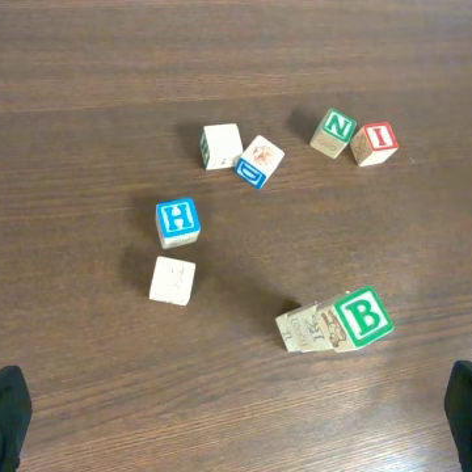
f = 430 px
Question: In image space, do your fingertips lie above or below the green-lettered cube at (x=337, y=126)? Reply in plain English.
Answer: In the photo, the fingertips are below the green-lettered cube at (x=337, y=126).

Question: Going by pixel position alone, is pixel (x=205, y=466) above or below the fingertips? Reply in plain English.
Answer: In the image, pixel (x=205, y=466) is below the fingertips.

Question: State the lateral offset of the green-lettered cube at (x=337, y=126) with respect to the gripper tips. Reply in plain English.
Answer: Maybe 93 millimetres to the right.

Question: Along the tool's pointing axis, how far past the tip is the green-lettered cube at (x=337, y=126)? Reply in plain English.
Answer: Close to 344 millimetres.

